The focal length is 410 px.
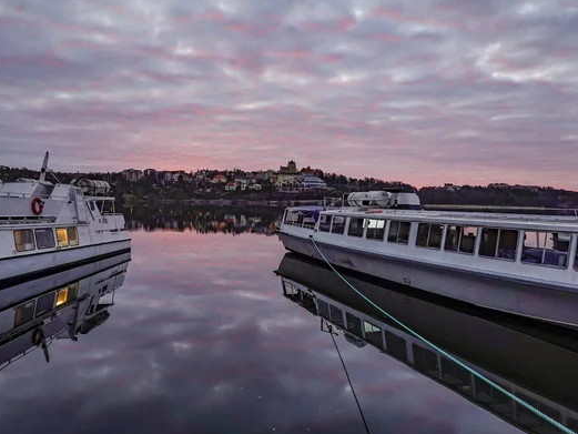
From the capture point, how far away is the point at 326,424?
33.0 feet

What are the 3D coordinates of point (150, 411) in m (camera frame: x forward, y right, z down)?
(10.46, -3.56, 4.99)

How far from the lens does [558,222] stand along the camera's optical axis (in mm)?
19744

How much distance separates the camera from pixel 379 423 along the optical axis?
10169 millimetres

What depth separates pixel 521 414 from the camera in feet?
35.1

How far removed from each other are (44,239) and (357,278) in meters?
21.2

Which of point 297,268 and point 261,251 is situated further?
point 261,251

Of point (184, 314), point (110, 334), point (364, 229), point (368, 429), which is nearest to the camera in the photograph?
point (368, 429)

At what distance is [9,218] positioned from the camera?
2689 centimetres

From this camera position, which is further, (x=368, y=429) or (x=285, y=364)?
(x=285, y=364)

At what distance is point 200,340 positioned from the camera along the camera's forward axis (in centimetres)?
1608

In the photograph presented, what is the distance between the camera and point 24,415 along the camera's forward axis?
10.3 m

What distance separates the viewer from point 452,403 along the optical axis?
11189mm

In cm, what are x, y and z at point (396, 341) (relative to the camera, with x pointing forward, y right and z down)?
(1610, 425, 491)

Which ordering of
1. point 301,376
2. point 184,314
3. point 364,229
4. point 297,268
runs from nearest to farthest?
1. point 301,376
2. point 184,314
3. point 364,229
4. point 297,268

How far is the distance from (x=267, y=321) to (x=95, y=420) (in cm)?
973

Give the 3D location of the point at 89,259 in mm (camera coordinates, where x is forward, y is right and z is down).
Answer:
(31885, -15583, 3304)

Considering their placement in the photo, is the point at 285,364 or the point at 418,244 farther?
the point at 418,244

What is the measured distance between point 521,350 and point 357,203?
2521cm

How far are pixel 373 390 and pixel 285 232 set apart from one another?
2800 centimetres

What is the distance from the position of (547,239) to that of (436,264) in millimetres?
5143

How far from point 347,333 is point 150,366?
7.97 meters

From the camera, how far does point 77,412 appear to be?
10.4m
